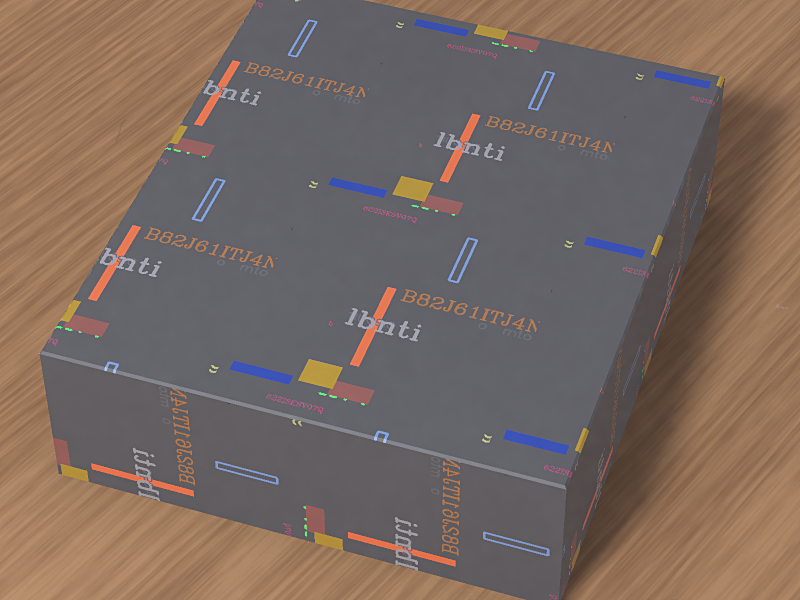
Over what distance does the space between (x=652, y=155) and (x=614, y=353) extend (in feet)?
0.306

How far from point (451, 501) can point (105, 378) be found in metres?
0.114

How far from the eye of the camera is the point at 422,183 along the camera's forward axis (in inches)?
31.79

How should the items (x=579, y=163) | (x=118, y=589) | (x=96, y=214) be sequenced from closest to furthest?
(x=118, y=589)
(x=579, y=163)
(x=96, y=214)

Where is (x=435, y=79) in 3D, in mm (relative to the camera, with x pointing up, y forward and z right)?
(77, 845, 12)

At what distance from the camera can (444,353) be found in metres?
0.753

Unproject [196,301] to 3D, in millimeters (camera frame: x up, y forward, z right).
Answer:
(0, 769, -64)

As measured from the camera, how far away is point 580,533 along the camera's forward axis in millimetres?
765

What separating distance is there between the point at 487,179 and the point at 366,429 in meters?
0.118

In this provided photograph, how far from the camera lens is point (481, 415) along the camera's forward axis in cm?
73.5

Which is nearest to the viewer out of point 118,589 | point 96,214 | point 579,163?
point 118,589

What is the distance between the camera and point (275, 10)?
872 millimetres

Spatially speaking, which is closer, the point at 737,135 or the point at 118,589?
the point at 118,589

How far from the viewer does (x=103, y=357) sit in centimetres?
75.2

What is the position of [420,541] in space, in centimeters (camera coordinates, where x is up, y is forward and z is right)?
(-7.5, 75.6, 0.6)

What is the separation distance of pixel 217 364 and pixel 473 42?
0.176m

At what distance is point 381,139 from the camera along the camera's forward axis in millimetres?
823

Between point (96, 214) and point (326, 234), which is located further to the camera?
point (96, 214)

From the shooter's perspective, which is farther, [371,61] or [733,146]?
[733,146]

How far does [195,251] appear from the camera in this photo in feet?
2.576

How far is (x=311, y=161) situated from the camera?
815 millimetres

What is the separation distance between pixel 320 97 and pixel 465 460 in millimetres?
172

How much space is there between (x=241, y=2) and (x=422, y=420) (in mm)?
291
